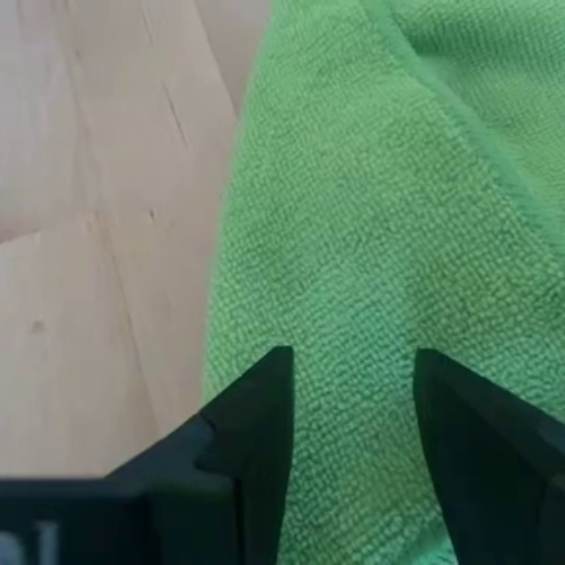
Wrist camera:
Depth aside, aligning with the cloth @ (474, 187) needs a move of 3 centimeters right and 3 centimeters up.
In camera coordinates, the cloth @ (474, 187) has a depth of 12 centimeters.
